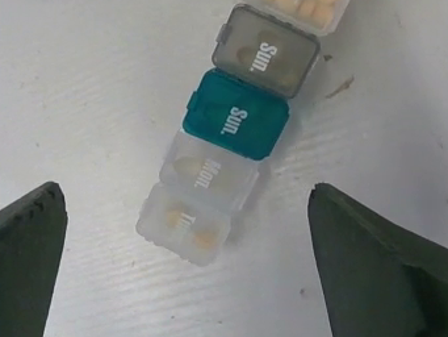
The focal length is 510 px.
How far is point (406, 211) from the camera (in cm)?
23.2
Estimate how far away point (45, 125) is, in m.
0.285
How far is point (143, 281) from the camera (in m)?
0.262
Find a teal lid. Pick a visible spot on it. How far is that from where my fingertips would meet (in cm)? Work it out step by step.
Where the fingertips would meet: pixel (187, 194), depth ~ 14.9 cm
Teal lid: pixel (235, 116), depth ~ 21.1 cm
Forward = object depth - fingertip depth = 21.1 - 14.9 = 6.2 cm
Right of the fingertips ~ 1.9 cm
Down from the fingertips ~ -2.5 cm
Total distance = sqrt(forward**2 + right**2 + down**2) = sqrt(6.2**2 + 1.9**2 + (-2.5)**2) = 6.9 cm
